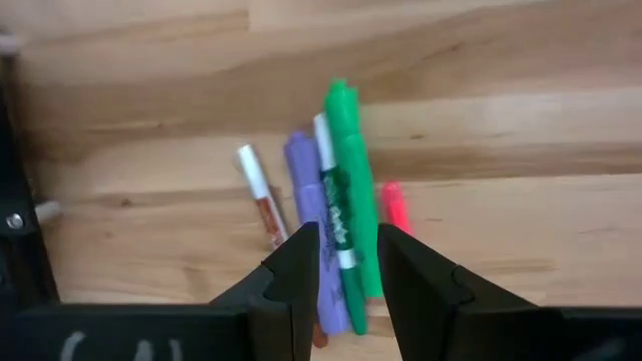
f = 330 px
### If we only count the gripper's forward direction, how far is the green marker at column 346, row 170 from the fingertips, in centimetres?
7.2 cm

